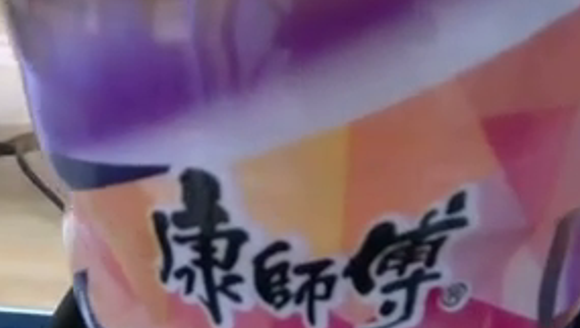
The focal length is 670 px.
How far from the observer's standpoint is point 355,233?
57mm

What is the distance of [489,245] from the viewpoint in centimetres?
6.0

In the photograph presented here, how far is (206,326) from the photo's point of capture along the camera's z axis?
0.062 meters

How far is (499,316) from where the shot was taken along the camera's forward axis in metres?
0.065

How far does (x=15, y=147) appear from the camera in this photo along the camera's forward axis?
0.584 metres

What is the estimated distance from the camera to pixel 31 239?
44.0 centimetres

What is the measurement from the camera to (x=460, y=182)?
2.18 inches
